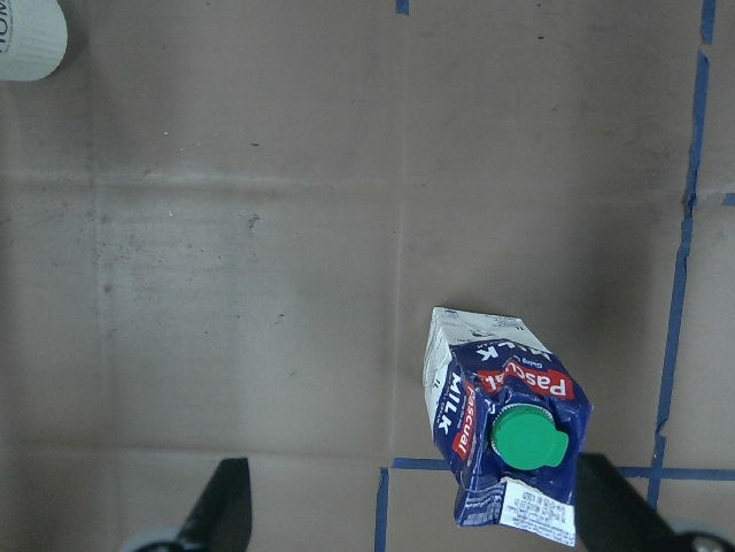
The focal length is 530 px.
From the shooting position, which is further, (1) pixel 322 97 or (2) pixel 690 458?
(2) pixel 690 458

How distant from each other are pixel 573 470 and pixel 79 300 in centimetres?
40.5

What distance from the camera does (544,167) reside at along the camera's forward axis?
427mm

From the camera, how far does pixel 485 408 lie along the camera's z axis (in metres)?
0.265

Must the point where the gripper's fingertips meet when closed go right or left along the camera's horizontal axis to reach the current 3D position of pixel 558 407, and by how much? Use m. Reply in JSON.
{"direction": "right", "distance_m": 0.084}

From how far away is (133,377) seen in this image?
465 mm

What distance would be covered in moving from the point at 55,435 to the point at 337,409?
255mm

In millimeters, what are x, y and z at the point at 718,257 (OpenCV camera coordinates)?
(286, -17, 434)

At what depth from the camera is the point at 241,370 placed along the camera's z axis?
0.462 m

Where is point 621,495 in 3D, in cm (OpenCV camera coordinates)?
(5.8, 4.9, 12.1)

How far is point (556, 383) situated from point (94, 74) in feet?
1.353

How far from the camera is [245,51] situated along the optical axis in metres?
0.419

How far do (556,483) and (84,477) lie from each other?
0.420 meters

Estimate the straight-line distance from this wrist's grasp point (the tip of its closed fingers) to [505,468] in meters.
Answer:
0.136

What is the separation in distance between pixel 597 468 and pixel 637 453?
388mm

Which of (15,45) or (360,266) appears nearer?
(15,45)

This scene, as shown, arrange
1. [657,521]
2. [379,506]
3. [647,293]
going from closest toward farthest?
[657,521] → [647,293] → [379,506]

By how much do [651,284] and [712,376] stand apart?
0.098 metres

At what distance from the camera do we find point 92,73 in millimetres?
425

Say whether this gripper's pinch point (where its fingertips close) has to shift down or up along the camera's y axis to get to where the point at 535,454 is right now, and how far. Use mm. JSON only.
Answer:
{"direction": "down", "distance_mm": 30}

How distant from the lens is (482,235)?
1.435ft

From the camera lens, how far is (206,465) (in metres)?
0.476

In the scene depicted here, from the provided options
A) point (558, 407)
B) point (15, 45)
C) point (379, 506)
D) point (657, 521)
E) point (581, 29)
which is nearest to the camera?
point (657, 521)

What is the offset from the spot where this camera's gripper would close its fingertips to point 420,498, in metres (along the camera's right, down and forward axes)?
(0.034, 0.139, 0.315)

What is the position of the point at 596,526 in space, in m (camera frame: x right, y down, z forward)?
(0.056, 0.061, 0.132)

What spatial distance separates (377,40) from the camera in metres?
0.416

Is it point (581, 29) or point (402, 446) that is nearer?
point (581, 29)
